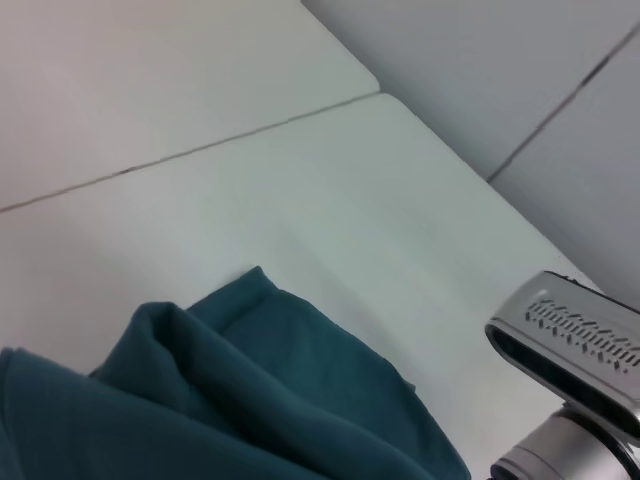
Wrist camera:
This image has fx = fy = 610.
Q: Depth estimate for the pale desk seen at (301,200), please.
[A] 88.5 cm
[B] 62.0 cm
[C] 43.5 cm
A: [B] 62.0 cm
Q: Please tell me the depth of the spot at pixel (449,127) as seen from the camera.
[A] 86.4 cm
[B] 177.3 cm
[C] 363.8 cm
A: [A] 86.4 cm
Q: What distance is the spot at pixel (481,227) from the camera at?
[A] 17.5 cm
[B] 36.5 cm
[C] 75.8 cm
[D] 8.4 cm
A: [C] 75.8 cm
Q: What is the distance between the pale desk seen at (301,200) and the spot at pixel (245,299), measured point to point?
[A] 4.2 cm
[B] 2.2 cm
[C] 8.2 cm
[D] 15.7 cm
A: [D] 15.7 cm
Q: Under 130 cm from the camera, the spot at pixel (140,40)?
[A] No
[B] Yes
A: [B] Yes
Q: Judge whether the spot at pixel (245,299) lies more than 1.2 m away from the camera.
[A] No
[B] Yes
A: [A] No
